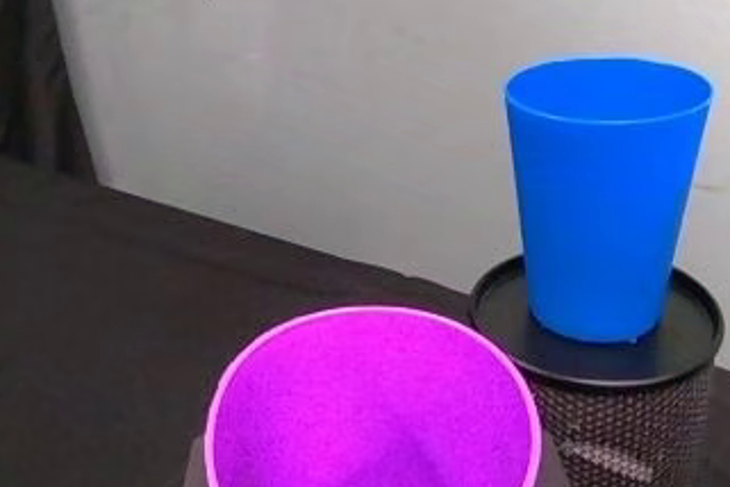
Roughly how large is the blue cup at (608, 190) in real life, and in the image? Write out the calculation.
Actual span ≈ 10.1 cm
Opposite edges: (608, 60), (608, 342)
Span in the image = 342 - 60 = 282 px
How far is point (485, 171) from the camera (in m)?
0.817
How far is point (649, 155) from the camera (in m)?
0.259
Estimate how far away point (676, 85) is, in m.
0.307
